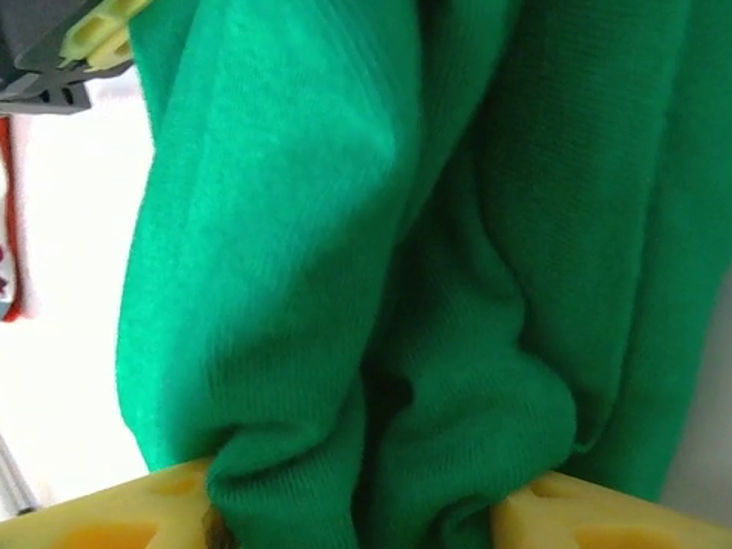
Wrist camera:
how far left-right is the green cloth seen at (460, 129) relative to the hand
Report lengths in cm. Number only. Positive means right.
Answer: +1.1
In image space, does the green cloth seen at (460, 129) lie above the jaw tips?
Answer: yes
